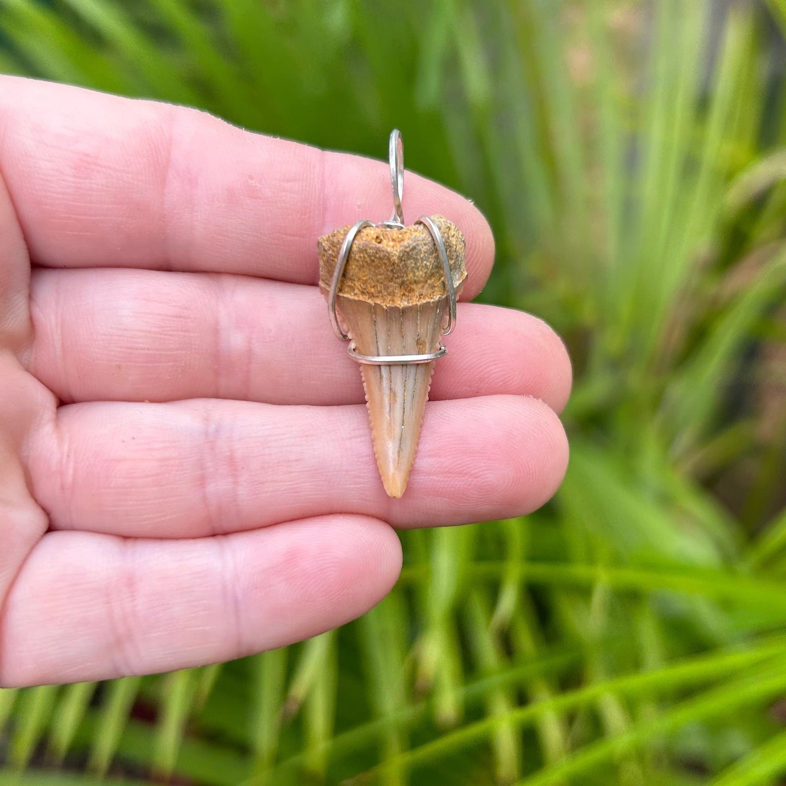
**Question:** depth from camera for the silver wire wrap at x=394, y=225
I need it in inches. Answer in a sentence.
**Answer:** In camera coordinates, the silver wire wrap at x=394, y=225 has a depth of 5.7 in.

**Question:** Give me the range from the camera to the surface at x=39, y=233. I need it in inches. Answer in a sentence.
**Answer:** The surface at x=39, y=233 lies at roughly 5.7 in from the camera.

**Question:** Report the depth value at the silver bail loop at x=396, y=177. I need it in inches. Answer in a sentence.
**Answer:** By my estimate, the silver bail loop at x=396, y=177 is 5.6 in from the camera.

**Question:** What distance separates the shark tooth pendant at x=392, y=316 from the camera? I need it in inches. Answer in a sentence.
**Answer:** The estimated depth of the shark tooth pendant at x=392, y=316 from the camera is 5.6 in.

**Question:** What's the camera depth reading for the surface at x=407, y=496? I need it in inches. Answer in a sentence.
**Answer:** Along the camera's viewing axis, the surface at x=407, y=496 is 5.6 in out.

